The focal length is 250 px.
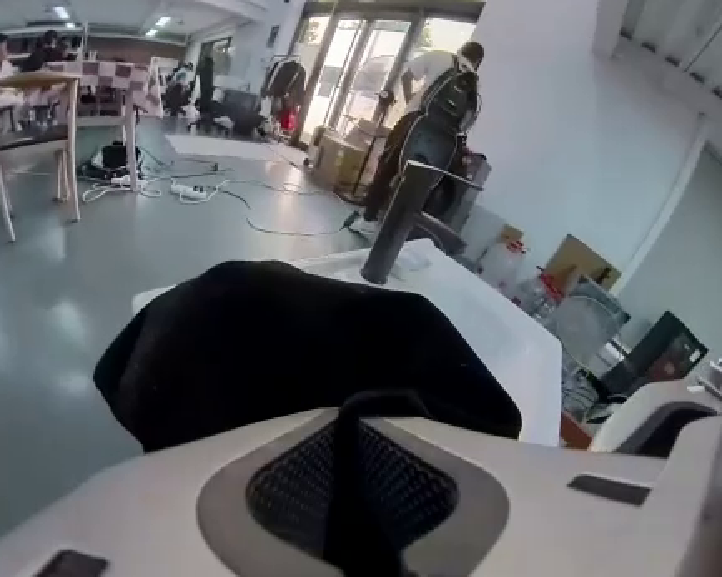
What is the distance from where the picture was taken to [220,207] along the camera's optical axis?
1.42 m

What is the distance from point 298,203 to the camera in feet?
6.39

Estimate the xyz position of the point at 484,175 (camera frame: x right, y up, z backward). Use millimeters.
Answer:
(1042, 940, -1872)

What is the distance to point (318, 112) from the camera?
3.60 m

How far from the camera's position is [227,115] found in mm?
3788

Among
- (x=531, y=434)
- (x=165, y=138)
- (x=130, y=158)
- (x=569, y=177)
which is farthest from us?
(x=165, y=138)

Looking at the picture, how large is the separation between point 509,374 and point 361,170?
8.771 feet

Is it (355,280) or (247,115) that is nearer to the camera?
(355,280)

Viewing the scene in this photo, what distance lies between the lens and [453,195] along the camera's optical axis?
6.099 feet

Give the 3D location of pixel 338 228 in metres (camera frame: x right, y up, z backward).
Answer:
(-0.168, 0.453, -1.849)

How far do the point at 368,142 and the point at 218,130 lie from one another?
2.99 metres

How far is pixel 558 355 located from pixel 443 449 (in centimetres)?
51.2

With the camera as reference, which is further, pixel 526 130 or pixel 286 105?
pixel 286 105

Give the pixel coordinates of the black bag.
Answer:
(288,350)

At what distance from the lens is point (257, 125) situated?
3.96 m

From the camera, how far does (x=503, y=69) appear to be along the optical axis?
1796mm

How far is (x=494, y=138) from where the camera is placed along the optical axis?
6.807 feet

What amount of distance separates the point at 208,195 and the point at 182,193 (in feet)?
0.60
